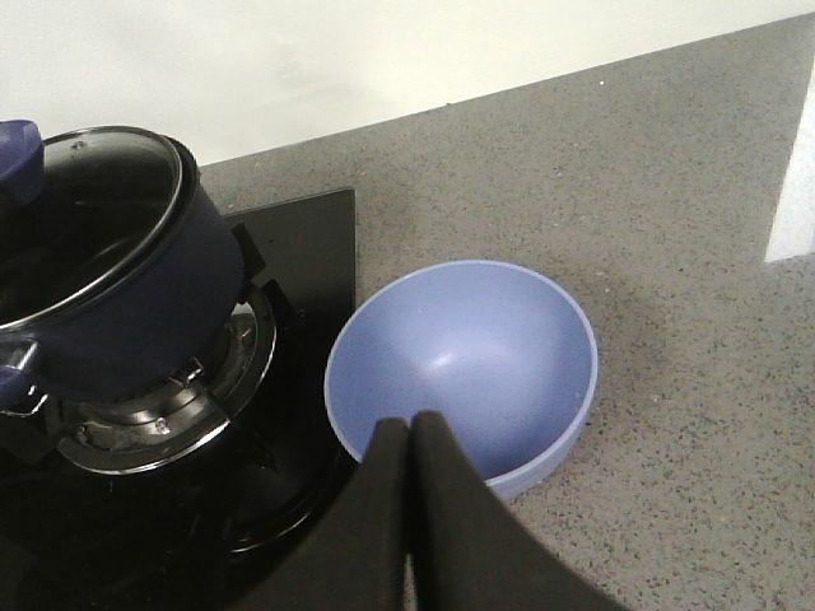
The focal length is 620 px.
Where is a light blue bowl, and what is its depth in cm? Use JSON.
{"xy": [481, 343], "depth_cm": 41.8}
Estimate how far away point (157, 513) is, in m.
0.403
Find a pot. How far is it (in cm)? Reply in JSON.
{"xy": [122, 260], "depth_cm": 33.5}
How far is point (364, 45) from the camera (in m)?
0.592
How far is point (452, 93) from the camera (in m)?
0.638
